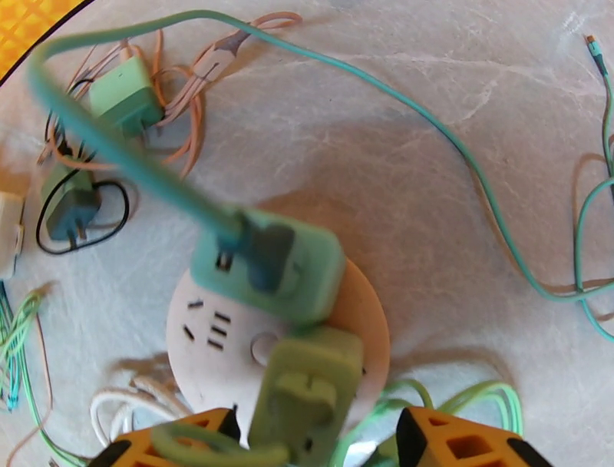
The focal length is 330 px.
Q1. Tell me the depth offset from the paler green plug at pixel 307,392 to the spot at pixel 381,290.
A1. 7.4 cm.

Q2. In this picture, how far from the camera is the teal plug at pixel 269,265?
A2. 8.1 cm.

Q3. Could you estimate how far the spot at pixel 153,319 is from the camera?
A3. 16.8 cm.

